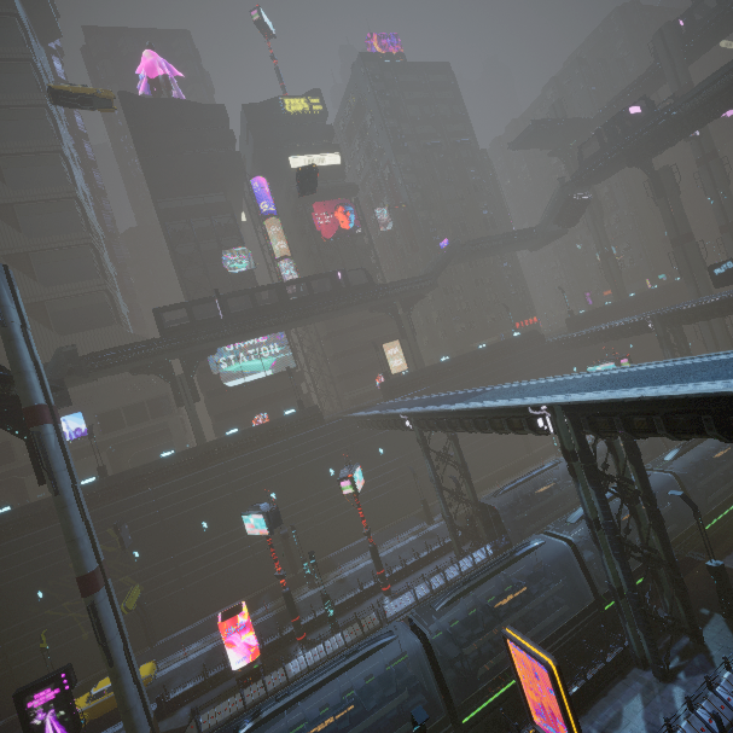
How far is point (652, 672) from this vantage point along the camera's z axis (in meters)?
15.3

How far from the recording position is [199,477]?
114ft

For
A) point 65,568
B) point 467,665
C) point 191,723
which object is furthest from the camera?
point 65,568

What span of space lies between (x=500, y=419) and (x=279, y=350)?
115ft

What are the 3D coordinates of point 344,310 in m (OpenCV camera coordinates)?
(-2.45, -6.37, 44.43)

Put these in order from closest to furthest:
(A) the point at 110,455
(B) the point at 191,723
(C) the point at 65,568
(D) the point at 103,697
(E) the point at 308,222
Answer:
(B) the point at 191,723 < (D) the point at 103,697 < (C) the point at 65,568 < (A) the point at 110,455 < (E) the point at 308,222

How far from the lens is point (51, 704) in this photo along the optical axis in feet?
63.3

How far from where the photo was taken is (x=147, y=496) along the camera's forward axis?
1304 inches

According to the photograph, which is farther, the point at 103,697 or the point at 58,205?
the point at 58,205

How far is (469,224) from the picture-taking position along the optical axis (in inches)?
2490

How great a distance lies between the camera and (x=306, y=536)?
37.0 m

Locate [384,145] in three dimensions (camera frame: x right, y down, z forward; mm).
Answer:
(2848, -34096, 59745)

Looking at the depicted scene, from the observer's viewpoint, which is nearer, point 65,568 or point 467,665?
point 467,665

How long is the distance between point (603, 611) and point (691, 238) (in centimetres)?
4418

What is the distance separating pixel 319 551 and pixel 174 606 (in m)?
12.8

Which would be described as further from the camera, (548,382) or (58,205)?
(58,205)

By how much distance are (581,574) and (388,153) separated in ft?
196

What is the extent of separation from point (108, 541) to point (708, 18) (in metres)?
84.0

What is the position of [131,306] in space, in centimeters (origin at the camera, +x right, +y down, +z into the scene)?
(-4232, -1087, 7039)

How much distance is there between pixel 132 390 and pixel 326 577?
114 feet

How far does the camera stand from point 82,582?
64.8ft

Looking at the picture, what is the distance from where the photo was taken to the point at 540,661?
1215cm

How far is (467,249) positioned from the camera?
4891 centimetres
